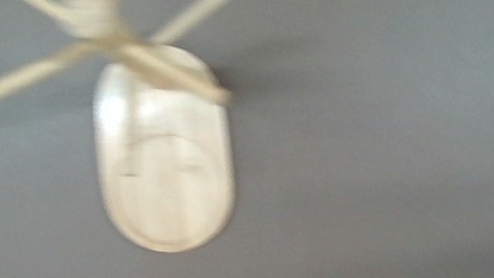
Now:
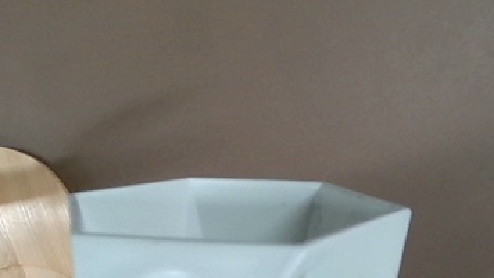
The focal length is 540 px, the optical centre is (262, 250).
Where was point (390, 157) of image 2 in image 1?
[442, 117]
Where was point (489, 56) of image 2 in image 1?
out of view
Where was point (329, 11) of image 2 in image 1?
[425, 3]
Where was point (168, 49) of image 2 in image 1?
[307, 5]
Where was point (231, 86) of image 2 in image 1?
[344, 42]
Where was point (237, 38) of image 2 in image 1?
[357, 8]
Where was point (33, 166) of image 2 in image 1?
[203, 68]
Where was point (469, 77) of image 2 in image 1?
out of view
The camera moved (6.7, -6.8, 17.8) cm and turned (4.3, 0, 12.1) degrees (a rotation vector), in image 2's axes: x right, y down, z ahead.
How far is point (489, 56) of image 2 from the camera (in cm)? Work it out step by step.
Match in image 1: out of view, so can't triangulate
Depth ≈ 42.9 cm
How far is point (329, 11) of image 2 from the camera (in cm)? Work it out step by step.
Match in image 1: (425, 3)
Lens distortion: small
With the camera's turn undone = (425, 3) rotated by (-4.3, 0, -12.1) degrees = (370, 23)
Parallax in x = 370 - 329 = 41 px
Pixels from centre = 370 - 262 = 108 px
Depth = (focal length * move right - pixels from centre * move ahead) / parallax = (540 * 6.7 - 108 * 17.8) / 41 = (3618 - 1922.4) / 41 = 1695.6 / 41 = 41.4 cm
